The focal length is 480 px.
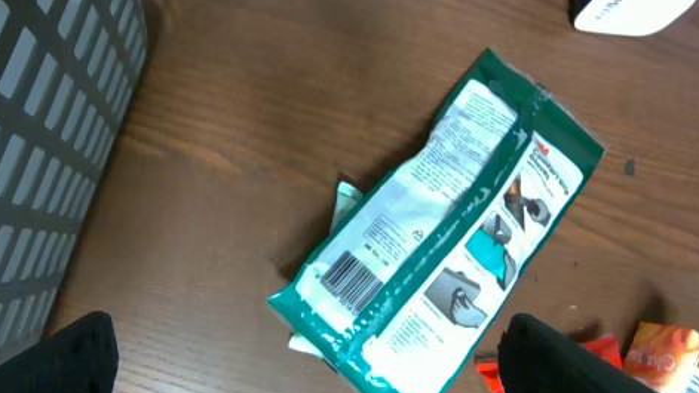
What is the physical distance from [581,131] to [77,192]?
0.401m

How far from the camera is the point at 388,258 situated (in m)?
0.351

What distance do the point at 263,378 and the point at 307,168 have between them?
0.545ft

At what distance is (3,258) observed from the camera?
0.204 m

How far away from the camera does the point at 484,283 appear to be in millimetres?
372

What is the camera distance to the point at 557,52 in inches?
18.06

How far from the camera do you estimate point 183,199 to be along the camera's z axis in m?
0.371

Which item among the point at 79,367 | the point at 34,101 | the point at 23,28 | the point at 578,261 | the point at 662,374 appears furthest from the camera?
the point at 578,261

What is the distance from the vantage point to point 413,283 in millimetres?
354

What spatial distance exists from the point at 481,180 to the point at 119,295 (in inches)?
11.40

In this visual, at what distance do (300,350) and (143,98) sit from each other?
237mm

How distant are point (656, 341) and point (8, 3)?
467mm

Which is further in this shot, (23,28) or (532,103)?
(532,103)

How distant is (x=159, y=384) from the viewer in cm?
35.0

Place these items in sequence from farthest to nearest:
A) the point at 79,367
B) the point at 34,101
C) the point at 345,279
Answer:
the point at 345,279 → the point at 34,101 → the point at 79,367

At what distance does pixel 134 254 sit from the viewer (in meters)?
0.358

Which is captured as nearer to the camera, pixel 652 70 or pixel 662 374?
pixel 662 374

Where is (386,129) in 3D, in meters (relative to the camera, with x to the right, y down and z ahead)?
(0.031, -0.057, 0.414)

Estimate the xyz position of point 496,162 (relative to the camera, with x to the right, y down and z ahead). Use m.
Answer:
(0.115, -0.028, 0.392)

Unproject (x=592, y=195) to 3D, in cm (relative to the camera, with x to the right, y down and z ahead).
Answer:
(21.3, -0.2, 44.4)

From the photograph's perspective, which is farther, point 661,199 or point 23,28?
point 661,199

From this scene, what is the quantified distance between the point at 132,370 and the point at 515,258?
0.299 m

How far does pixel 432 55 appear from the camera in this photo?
433 mm
